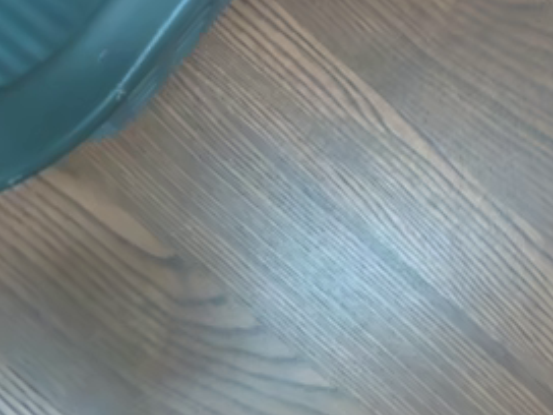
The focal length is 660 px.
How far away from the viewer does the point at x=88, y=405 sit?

About 40.2 centimeters from the camera.

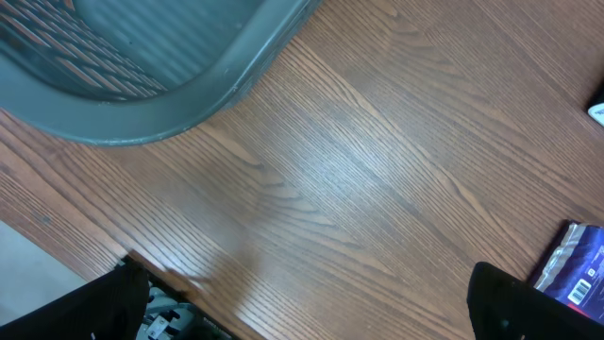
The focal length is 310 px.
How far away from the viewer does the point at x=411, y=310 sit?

About 44.7 centimeters from the camera.

